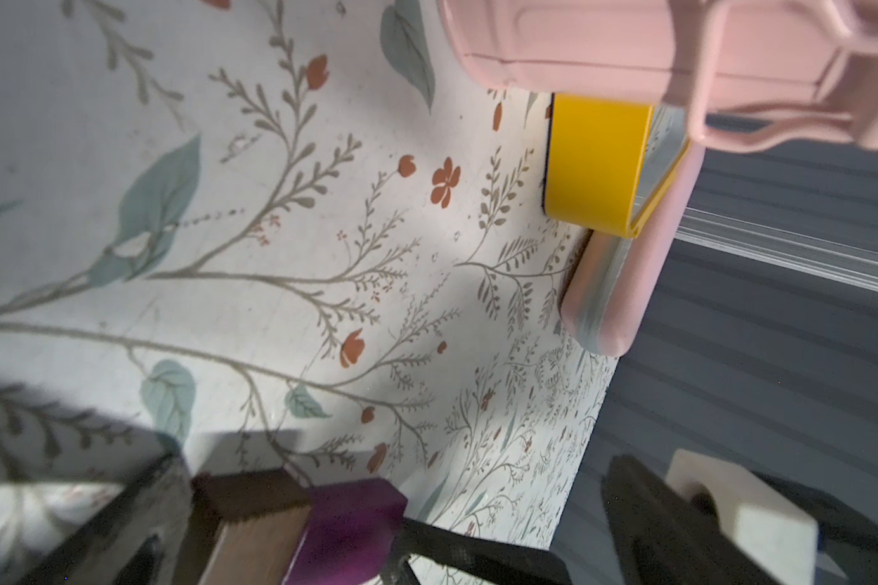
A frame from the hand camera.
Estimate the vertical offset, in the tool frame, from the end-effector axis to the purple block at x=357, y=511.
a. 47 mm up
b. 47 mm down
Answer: b
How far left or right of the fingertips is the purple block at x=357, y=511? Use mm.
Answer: 13 mm left
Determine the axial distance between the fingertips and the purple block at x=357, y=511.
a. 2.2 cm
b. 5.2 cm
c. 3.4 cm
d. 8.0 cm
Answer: a
